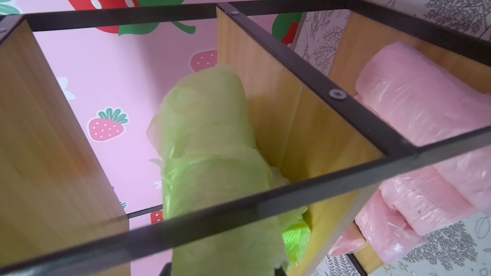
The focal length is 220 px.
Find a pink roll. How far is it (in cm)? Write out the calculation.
Location: (388, 233)
Edges: (371, 245), (402, 215)
Size in the image = sqrt((402 - 371)**2 + (245 - 215)**2) = 43 px
True size ~ 4.5 cm
Depth = focal length * true size / size in the image = 220 * 4.5 / 43 = 23.0 cm
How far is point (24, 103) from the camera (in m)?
0.153
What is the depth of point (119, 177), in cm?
59.2
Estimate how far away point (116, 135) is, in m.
0.473
